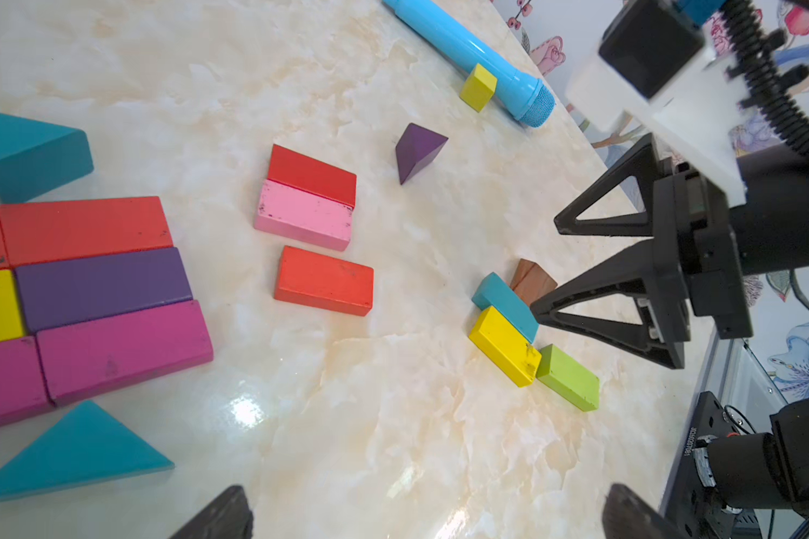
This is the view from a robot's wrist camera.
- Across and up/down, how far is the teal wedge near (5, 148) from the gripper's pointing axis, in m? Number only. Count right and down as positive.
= -0.185, -0.072
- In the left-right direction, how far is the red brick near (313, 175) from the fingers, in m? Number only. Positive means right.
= -0.081
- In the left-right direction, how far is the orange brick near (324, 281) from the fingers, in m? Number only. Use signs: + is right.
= -0.065
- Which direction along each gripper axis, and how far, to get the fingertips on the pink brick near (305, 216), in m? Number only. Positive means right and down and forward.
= -0.082, -0.026, 0.177
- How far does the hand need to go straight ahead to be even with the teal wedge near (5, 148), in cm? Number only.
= 10.8
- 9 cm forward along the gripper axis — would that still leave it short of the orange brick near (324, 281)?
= yes
